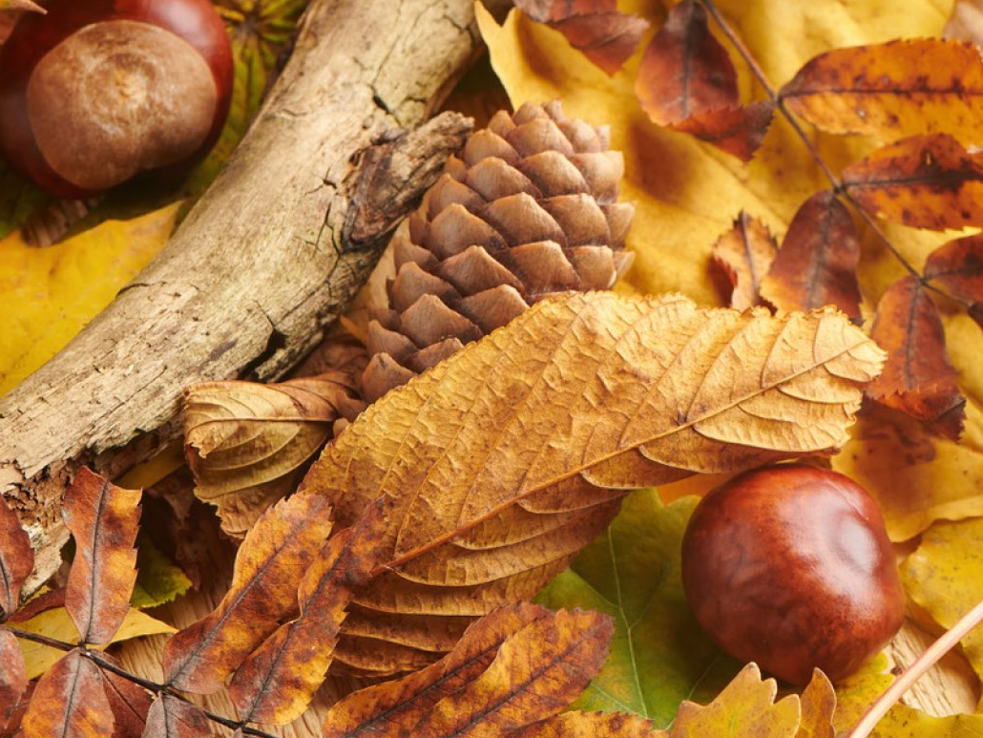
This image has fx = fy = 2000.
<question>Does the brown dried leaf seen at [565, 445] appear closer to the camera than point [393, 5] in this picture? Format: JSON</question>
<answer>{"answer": true}</answer>
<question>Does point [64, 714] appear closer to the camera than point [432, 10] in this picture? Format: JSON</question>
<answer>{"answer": true}</answer>
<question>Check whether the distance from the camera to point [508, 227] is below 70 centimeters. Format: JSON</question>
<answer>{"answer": true}</answer>
